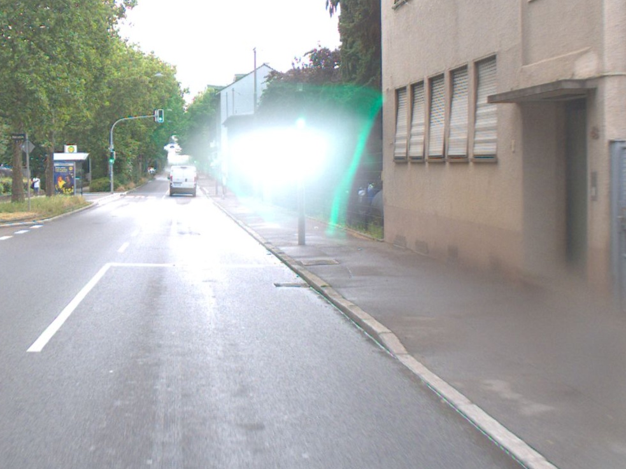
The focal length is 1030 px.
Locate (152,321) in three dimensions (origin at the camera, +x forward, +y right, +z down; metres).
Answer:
(11.05, -1.73, 0.89)

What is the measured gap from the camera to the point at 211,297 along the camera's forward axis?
1348cm

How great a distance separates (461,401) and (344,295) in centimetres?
598

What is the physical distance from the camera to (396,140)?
21.8 meters

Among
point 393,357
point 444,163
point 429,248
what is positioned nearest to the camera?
point 393,357

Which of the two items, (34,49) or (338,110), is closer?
(338,110)

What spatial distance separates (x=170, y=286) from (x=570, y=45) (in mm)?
6224

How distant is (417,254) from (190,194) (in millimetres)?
59934

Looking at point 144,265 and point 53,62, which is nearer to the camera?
point 144,265

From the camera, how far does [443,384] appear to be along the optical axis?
26.5ft

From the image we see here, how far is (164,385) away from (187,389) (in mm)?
216

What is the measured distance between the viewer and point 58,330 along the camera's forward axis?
10245mm

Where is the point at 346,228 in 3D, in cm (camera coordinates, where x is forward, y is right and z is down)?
(2775, 88, -16)

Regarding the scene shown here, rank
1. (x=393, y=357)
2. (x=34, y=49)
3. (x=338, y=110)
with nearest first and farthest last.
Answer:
1. (x=393, y=357)
2. (x=338, y=110)
3. (x=34, y=49)

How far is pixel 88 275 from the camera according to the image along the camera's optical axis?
630 inches

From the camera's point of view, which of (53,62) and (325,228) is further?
(53,62)

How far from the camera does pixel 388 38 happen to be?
73.6 feet

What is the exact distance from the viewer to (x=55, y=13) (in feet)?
128

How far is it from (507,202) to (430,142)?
4.48 metres

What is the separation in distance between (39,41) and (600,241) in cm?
2919

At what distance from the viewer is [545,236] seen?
45.0 ft

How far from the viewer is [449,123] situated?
17544mm

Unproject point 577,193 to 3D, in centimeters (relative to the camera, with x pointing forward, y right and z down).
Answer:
(1357, 336, -51)
